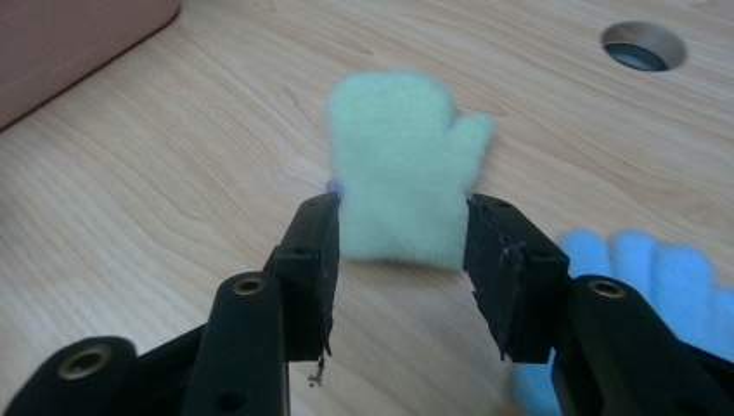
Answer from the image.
will need to grip the face mitten at (409, 148), how wide is it
(Unit: cm)
Something like 7.1 centimeters.
What depth would a depth sensor at the camera report for the face mitten at (409, 148) (cm)?
Somewhere near 18.5 centimeters.
